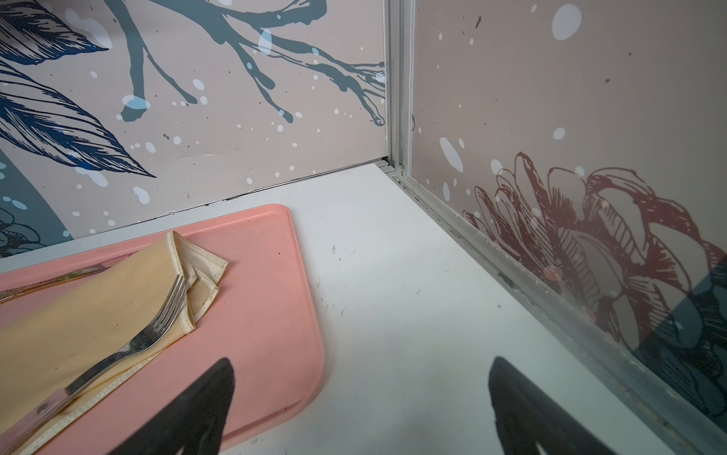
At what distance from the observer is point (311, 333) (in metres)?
0.222

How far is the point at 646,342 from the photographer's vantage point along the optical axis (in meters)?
0.221

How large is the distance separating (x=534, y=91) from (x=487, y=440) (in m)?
0.281

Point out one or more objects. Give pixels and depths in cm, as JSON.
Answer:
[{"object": "pink tray", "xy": [275, 275], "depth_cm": 27.8}, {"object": "fork", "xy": [158, 331], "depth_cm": 22.6}]

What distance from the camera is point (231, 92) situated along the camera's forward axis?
0.399 metres

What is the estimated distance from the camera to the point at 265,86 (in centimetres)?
41.1

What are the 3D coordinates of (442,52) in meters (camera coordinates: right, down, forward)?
(0.113, -0.223, 0.353)

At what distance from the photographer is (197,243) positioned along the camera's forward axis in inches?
12.89

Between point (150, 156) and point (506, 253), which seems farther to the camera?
point (150, 156)

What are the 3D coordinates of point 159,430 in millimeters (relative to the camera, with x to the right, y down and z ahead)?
(-50, 47, 63)

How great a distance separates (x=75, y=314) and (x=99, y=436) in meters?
0.129

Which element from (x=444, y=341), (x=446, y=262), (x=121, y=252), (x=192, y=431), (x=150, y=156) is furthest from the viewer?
(x=150, y=156)

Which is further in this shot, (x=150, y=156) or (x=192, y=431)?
(x=150, y=156)

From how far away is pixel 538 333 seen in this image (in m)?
0.212

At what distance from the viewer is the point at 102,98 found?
349mm

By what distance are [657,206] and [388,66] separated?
0.400 m

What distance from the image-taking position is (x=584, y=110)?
0.215m

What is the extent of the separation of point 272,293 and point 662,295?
0.336 meters
